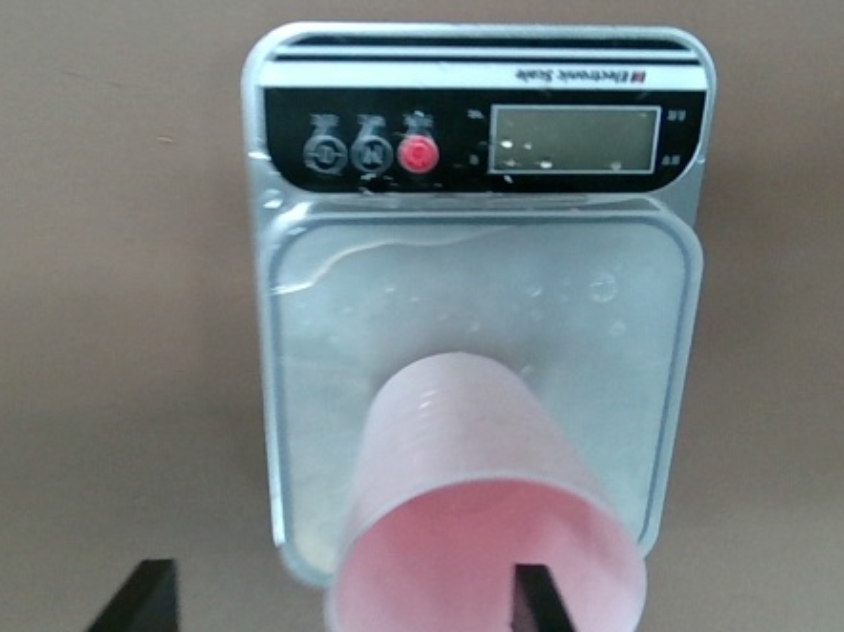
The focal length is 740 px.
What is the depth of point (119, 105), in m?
0.241
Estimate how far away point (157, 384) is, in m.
0.283
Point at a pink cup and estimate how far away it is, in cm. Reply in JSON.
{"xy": [514, 506], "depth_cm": 22.9}
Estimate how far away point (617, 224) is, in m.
0.235
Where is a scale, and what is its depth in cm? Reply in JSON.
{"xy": [472, 189], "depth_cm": 23.7}
